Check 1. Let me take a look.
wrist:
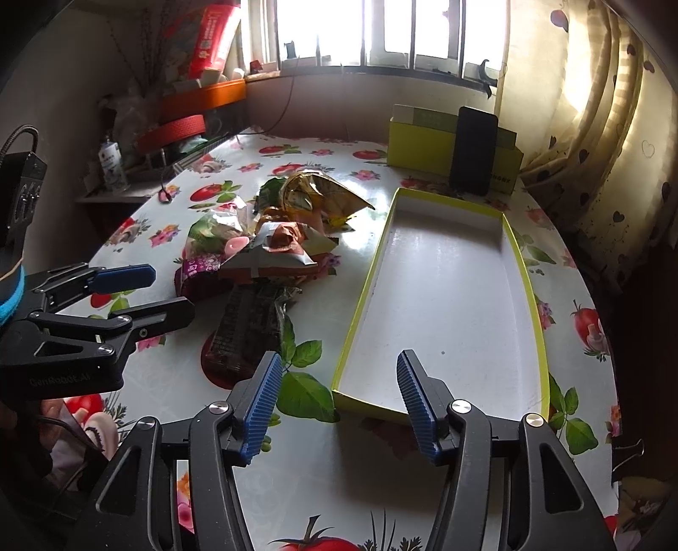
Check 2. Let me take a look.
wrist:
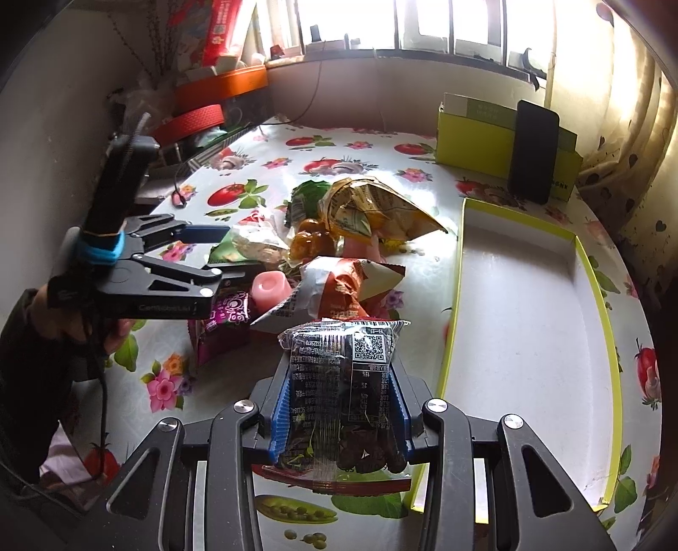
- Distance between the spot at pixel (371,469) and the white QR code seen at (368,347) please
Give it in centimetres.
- Looks like 5.5 centimeters.
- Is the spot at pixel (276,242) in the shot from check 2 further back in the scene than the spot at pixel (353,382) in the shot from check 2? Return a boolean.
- true
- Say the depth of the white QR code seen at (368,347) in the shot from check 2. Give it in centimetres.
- Estimated at 10.3 centimeters.
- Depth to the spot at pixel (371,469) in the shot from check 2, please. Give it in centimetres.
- Approximately 9.1 centimeters.
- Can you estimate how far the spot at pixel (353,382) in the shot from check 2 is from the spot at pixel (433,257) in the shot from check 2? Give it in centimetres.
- roughly 17.9 centimeters
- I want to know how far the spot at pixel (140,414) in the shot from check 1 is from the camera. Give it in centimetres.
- I'd estimate 15.2 centimeters.
